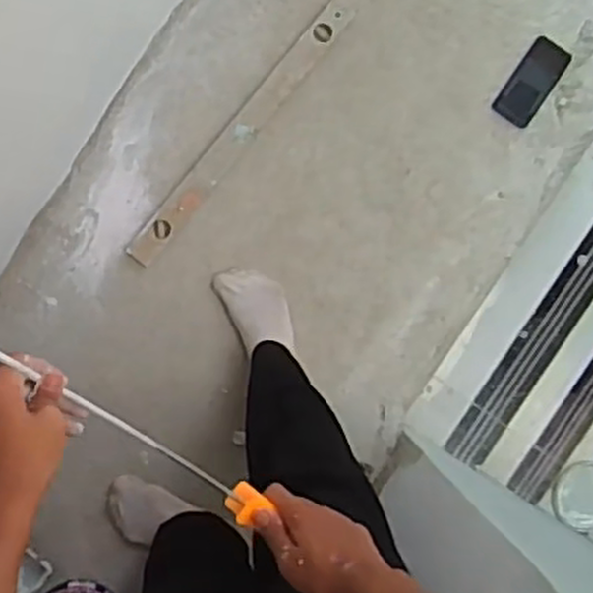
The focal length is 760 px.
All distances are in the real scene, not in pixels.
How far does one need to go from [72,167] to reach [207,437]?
1.833ft

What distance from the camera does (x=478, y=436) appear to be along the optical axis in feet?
5.747

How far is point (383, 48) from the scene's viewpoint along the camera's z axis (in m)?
1.436

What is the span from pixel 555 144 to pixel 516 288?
344 mm

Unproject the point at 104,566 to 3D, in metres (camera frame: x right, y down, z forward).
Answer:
(-0.358, 0.498, 1.444)

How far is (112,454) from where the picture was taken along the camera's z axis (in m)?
1.434

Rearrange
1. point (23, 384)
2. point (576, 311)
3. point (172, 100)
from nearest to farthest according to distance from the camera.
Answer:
point (23, 384) < point (172, 100) < point (576, 311)

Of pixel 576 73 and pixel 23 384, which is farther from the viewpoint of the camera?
pixel 576 73

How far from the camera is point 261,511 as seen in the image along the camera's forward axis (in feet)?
2.355

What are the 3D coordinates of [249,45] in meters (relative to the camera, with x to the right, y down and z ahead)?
(-0.088, -0.468, 1.387)

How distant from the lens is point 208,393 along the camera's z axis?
143.6 centimetres

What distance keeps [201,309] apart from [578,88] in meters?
0.845

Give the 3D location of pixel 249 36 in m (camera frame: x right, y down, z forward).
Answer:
(-0.088, -0.485, 1.387)

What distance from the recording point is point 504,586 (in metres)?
1.009

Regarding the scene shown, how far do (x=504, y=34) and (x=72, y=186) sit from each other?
0.873m

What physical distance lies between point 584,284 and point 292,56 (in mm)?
862

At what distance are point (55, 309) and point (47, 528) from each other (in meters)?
0.401

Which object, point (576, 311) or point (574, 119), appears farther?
point (576, 311)

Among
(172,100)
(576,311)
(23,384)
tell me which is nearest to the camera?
(23,384)

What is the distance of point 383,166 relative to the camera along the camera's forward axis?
1.482 meters

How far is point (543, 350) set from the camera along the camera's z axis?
1.829m

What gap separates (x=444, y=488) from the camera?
1234 mm

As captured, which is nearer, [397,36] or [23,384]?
[23,384]
